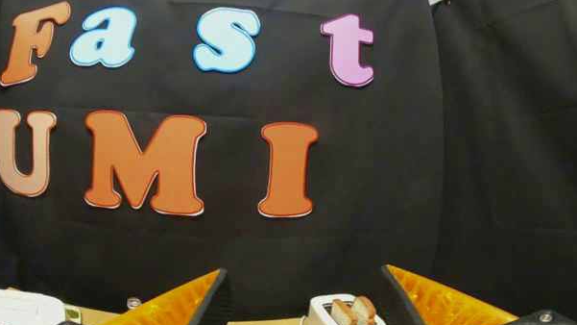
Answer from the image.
I need to know: is the spot at pixel (417, 220) nearer the camera than the spot at pixel (125, 212) is? (Y/N) N.
How far does the camera sit from the spot at pixel (530, 264)? 61.6 cm.
Does the gap between the lens and the spot at pixel (521, 87) exceed 40 cm? (Y/N) Y.
If I'm looking through this camera, how far away is the spot at pixel (435, 128)? 95.4 cm.
what's the real distance the spot at pixel (435, 128) to the spot at pixel (128, 72) 97.6 cm.
